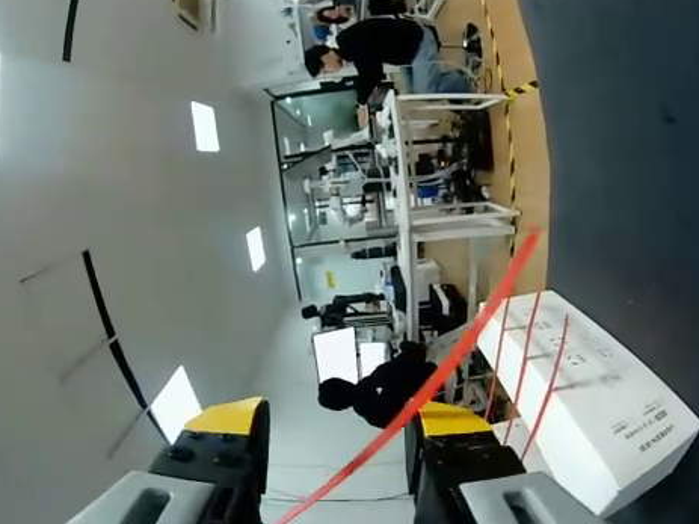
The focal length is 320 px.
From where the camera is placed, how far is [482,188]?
2261 mm

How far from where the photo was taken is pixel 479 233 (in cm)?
184.1

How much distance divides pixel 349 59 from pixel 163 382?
2.76 m

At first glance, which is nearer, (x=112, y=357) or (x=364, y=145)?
(x=112, y=357)

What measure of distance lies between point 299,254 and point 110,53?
16.200 ft

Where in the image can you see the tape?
(462, 351)

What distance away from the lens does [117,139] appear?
5.701ft

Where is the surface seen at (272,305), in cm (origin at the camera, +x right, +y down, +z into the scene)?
(-132.3, 75.4, 534.8)

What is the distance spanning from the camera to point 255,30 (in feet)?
11.81

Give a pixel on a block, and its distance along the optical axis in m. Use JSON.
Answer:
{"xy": [586, 411], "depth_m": 0.166}

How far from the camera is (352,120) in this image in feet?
18.47

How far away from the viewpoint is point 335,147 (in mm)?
2137

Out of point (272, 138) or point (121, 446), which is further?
point (272, 138)

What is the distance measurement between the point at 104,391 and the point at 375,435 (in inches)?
98.89

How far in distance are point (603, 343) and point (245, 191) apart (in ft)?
15.46

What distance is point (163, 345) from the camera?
7.327ft

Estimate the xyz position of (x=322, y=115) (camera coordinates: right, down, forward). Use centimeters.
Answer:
(-49.7, -278.0, 559.0)

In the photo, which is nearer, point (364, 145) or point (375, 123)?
point (375, 123)

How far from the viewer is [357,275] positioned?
624.0 cm
